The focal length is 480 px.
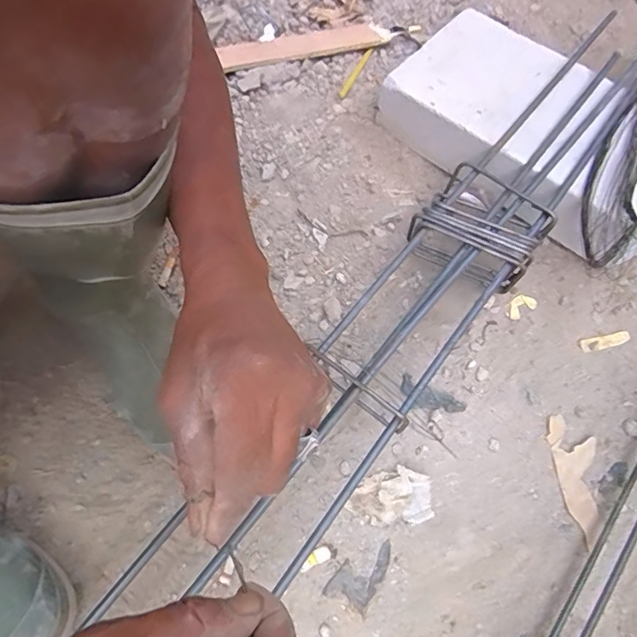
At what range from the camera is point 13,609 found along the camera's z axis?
38.4 centimetres

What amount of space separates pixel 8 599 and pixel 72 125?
387mm

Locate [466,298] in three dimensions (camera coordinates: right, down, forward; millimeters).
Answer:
(168, -23, 548)

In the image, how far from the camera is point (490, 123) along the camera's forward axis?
1.827ft

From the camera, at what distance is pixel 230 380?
210 mm

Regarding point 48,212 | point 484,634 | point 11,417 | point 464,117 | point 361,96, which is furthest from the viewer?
point 361,96

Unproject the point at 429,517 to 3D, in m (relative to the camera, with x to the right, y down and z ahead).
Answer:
(0.107, 0.193, 0.467)

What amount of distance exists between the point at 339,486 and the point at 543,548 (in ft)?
0.662

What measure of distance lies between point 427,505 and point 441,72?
1.636ft

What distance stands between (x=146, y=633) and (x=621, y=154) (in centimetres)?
61.3

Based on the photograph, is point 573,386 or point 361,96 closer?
point 573,386

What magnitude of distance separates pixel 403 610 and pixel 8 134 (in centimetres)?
46.9

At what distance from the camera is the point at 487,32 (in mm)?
634

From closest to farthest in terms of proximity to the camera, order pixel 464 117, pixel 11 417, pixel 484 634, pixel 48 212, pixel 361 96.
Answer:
pixel 48 212
pixel 484 634
pixel 11 417
pixel 464 117
pixel 361 96

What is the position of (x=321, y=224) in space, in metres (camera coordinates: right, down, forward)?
(0.004, -0.114, 0.590)

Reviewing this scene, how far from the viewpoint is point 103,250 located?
28.4 cm

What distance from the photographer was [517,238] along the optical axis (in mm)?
486

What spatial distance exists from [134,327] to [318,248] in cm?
23.6

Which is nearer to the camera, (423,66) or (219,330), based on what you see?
(219,330)

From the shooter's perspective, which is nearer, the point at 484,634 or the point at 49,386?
the point at 484,634

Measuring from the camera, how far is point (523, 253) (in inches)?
18.85

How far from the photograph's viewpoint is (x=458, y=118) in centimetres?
56.2

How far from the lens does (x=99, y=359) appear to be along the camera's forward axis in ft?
1.472
